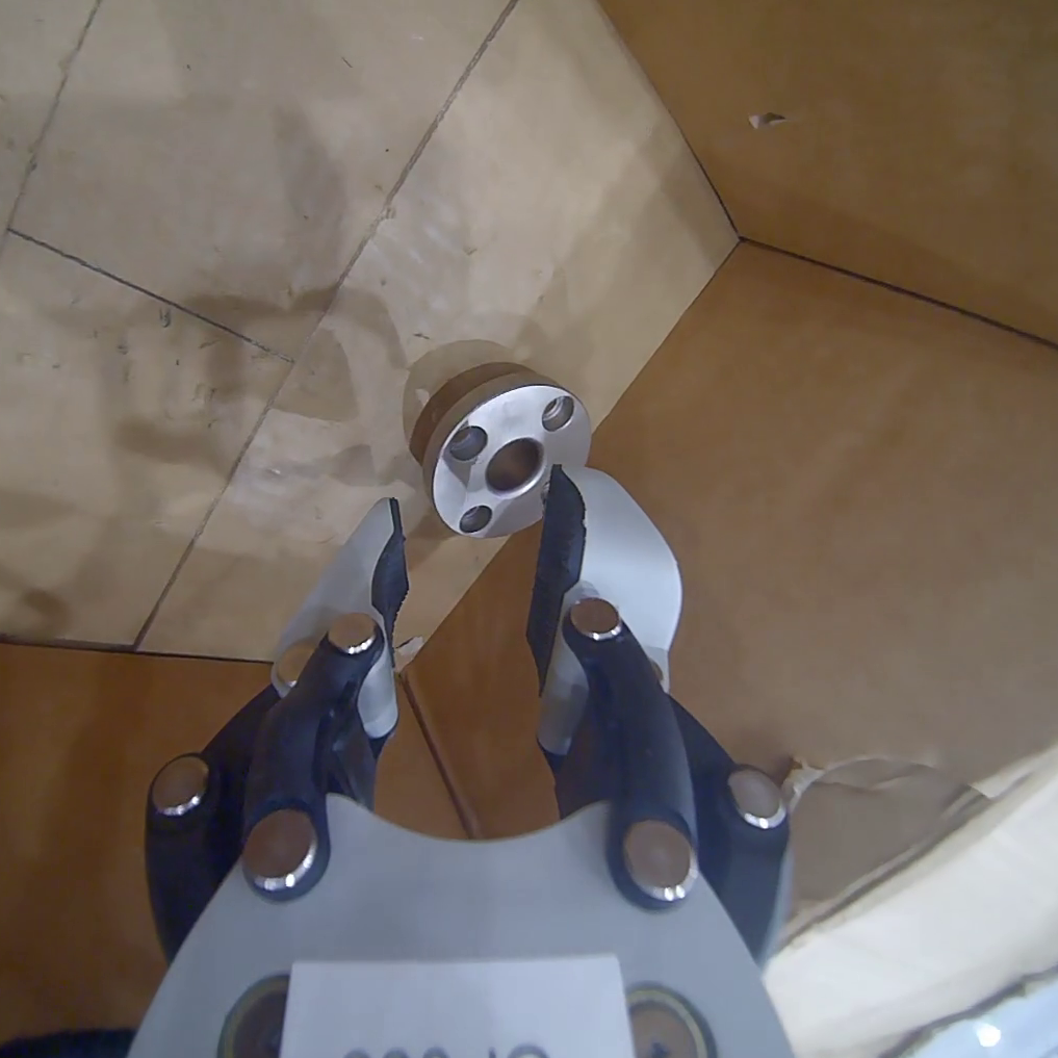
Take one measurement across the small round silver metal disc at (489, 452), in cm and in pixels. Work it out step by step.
Real size ~ 5.2 cm
Edges: (439, 515), (549, 379)
Size in the image = sqrt((549 - 439)**2 + (515 - 379)**2) = 175 px
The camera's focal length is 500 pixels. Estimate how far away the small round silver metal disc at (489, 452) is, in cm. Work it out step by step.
Depth = focal length * real size / size in the image = 500 * 5.2 / 175 = 14.9 cm
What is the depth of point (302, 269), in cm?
11.8
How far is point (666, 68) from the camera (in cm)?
11.3
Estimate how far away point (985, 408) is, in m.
0.112
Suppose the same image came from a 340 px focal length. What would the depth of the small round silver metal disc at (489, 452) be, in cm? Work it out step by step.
Depth = focal length * real size / size in the image = 340 * 5.2 / 175 = 10.1 cm
